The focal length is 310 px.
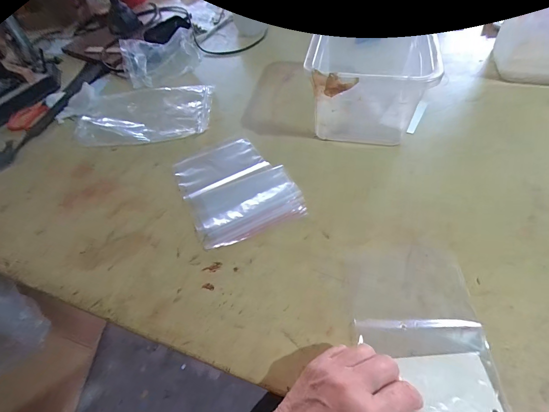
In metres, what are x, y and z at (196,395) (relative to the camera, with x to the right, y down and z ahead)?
(-0.237, 0.574, 0.925)

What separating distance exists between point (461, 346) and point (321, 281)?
15.3 cm

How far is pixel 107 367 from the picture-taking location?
1008mm

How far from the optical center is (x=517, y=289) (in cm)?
34.0

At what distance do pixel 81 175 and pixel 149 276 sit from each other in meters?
0.270

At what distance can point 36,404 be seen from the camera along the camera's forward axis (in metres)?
0.791

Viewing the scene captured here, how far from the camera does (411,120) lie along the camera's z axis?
0.513 m

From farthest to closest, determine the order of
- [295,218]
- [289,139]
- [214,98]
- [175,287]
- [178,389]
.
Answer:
[178,389]
[214,98]
[289,139]
[295,218]
[175,287]

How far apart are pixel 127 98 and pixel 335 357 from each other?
2.079 ft

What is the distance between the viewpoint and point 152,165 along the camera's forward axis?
20.23 inches

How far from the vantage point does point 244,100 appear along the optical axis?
24.40 inches

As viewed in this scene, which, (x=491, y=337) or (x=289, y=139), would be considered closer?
(x=491, y=337)

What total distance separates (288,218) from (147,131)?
1.078 feet

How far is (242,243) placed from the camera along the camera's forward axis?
0.404m

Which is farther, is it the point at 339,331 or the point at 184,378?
the point at 184,378

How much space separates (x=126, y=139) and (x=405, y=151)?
48.4 centimetres

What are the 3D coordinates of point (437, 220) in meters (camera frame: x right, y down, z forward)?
(0.215, 0.019, 0.403)

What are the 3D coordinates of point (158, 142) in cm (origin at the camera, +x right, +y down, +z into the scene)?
(-20.9, -11.5, 55.0)

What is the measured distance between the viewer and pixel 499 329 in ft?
1.037

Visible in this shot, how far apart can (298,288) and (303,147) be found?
0.242 m

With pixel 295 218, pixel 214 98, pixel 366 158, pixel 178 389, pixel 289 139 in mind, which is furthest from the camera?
pixel 178 389

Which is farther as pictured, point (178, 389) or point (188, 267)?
point (178, 389)

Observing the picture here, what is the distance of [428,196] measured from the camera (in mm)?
426
